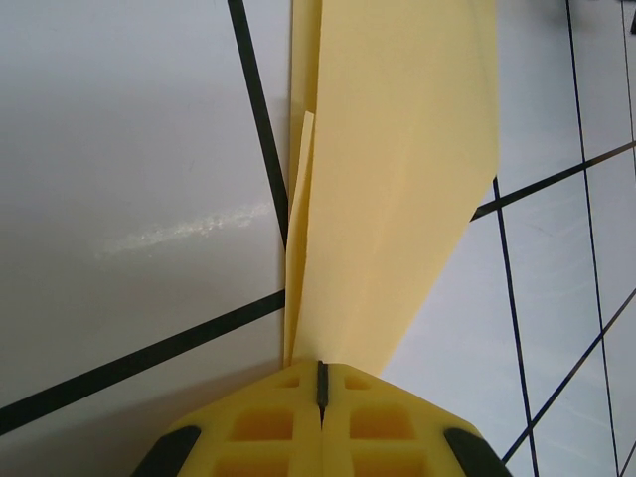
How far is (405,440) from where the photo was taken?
61mm

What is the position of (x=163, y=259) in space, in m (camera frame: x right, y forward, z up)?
(-0.029, 0.075, -0.004)

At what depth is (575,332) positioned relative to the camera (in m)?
0.205

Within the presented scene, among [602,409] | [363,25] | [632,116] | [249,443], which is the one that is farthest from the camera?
[632,116]

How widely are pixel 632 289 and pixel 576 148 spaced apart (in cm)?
13.2

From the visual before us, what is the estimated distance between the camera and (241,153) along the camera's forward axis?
86 millimetres

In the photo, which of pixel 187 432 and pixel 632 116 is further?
pixel 632 116

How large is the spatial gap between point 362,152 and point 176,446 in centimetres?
7.9

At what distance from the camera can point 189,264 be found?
0.078 metres

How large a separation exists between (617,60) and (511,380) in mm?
228

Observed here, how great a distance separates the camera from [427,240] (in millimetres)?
124

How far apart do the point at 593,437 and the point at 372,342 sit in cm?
20.0

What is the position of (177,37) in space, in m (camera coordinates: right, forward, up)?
(-0.027, 0.077, 0.040)

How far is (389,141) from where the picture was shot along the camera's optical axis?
111mm

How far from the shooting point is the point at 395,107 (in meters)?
0.112

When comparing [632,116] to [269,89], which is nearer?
[269,89]

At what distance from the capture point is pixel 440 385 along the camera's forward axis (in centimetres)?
13.1
